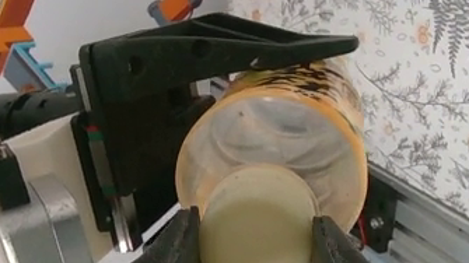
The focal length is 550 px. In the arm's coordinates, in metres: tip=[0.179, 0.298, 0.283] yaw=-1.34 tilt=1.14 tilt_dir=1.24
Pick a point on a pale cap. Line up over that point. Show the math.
Pale cap: pixel (256, 232)
Going straight down, the gripper lands at: (259, 222)
Error right in the picture ≈ 0.007 m
Error up in the picture ≈ 0.002 m
Picture right, in the arm's axes = (cos(yaw), sin(yaw)) = (cos(-1.34), sin(-1.34)) = (0.229, -0.973)
Picture up, in the arm's axes = (-sin(yaw), cos(yaw)) = (0.973, 0.229)
Move = error right × picture right + error up × picture up = 0.007 × (0.229, -0.973) + 0.002 × (0.973, 0.229) = (0.004, -0.006) m
Target = tip + move = (0.179, 0.298) + (0.004, -0.006) = (0.183, 0.292) m
Distance to move = √(0.004² + (-0.006)²) = 0.007 m
Already lined up (within 0.02 m)? 0.007 < 0.02, so yes
